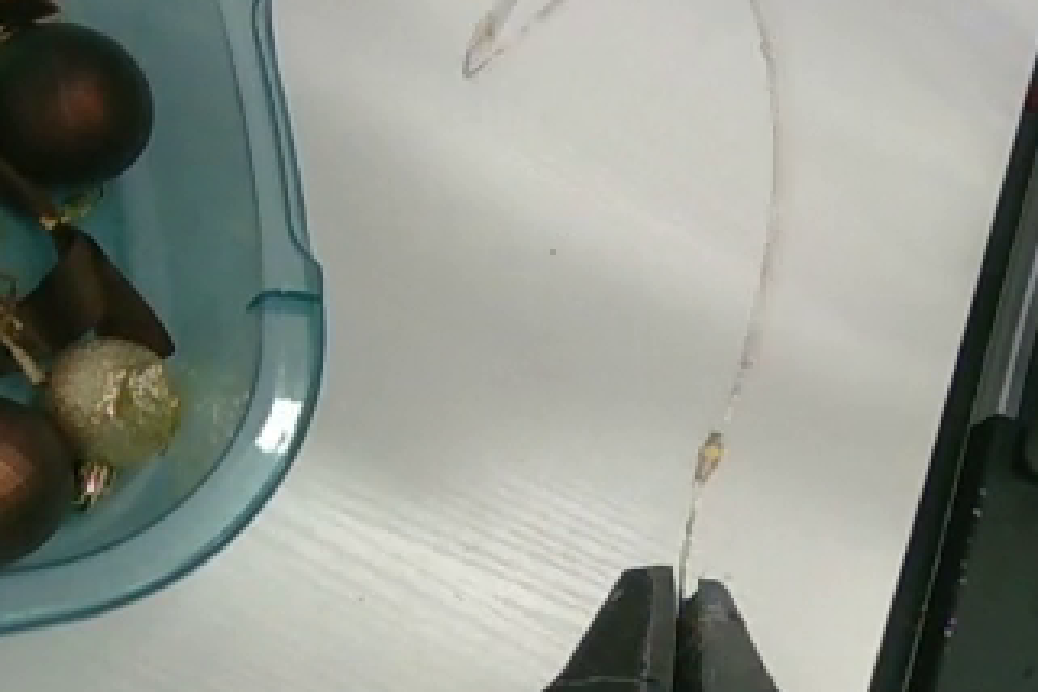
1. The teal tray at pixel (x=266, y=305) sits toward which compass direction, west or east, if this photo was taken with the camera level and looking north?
west
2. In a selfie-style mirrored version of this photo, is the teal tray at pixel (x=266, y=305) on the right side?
yes
